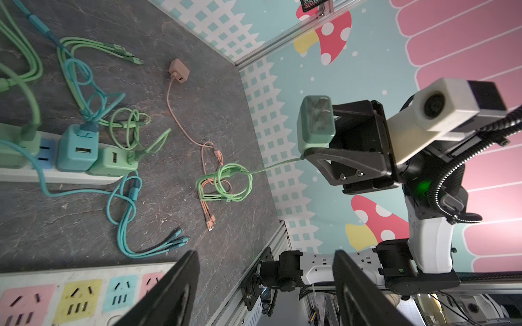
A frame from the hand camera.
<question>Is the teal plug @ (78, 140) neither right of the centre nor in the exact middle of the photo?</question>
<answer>yes</answer>
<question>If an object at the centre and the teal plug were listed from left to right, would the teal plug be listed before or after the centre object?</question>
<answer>before</answer>
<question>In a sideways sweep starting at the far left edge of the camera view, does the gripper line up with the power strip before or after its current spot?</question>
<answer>before</answer>
